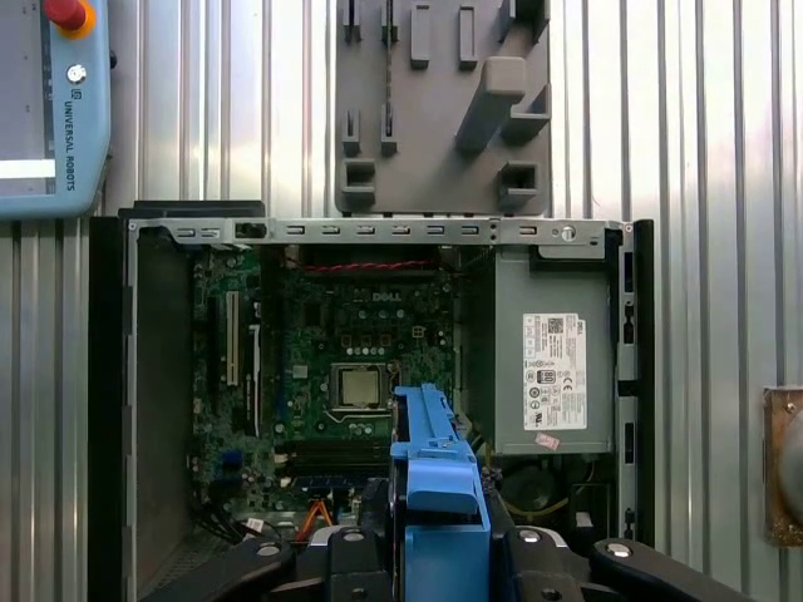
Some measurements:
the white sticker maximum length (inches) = 3.1
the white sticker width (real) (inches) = 1.7
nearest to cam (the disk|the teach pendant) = disk
